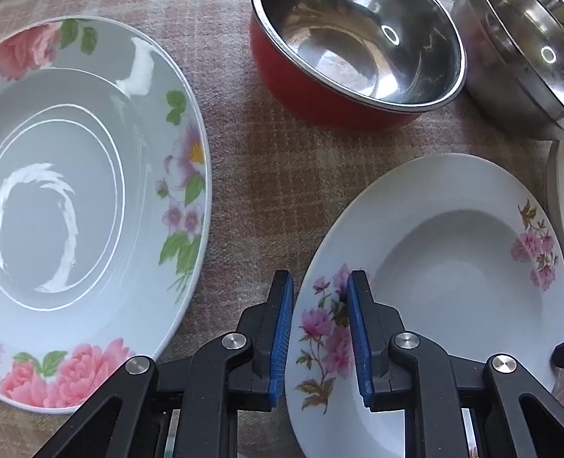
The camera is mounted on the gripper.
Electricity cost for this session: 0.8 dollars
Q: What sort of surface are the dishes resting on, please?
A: They are resting on a brownish surface with a woven, cloth-like texture.
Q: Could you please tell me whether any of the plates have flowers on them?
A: Yes, they do.
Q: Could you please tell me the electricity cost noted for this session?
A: The electricity cost noted for this session is 0.8 dollars.
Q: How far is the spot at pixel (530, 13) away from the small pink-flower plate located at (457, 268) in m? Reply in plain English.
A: The small pink-flower plate located at (457, 268) lies at a distance from the spot at pixel (530, 13) of about 0.229m.
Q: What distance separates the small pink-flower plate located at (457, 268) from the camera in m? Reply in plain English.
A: Seen from the camera, the small pink-flower plate located at (457, 268) lies at a depth of 0.155m.
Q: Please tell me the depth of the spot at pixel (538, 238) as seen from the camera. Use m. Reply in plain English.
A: The distance from the camera to the spot at pixel (538, 238) is 0.156m.
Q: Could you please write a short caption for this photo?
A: A robot gripper reaches over floral plates and metal bowls on a table.
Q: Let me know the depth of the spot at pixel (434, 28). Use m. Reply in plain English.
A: The depth of the spot at pixel (434, 28) is 0.135m.
